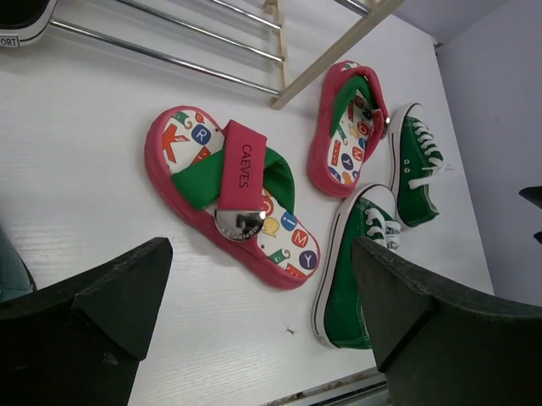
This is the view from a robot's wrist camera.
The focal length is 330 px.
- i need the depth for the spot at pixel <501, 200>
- It's about 28.5 inches away.
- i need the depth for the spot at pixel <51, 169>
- It's about 12.2 inches away.
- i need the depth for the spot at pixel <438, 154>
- It's about 21.6 inches away.
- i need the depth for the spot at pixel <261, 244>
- It's about 14.6 inches away.
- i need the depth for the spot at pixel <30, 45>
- It's about 12.8 inches away.
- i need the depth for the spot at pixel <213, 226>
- It's about 13.7 inches away.
